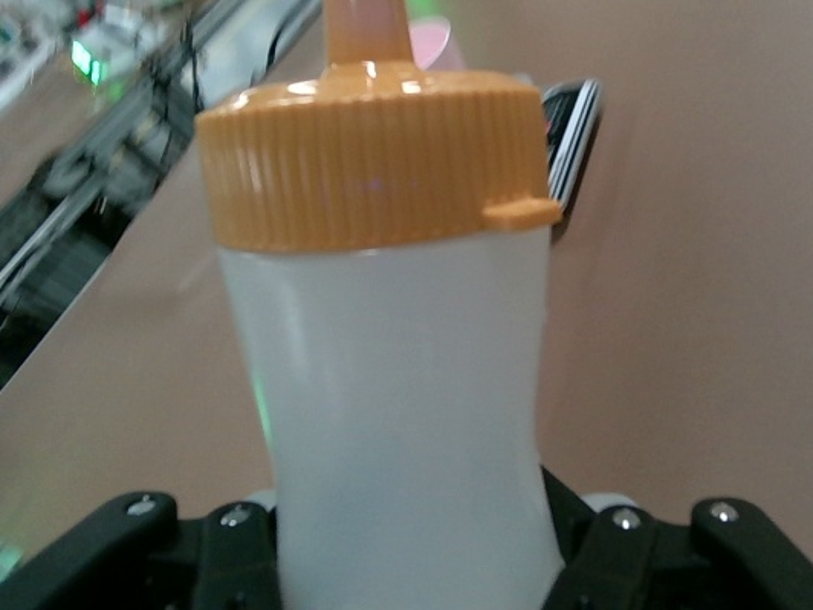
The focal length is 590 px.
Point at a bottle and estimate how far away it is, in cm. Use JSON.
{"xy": [385, 213], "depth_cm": 7.9}
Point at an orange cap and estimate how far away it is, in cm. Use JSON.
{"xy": [382, 152], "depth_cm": 7.7}
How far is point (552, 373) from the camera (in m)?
0.34
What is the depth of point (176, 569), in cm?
9.8
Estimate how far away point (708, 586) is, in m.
0.09
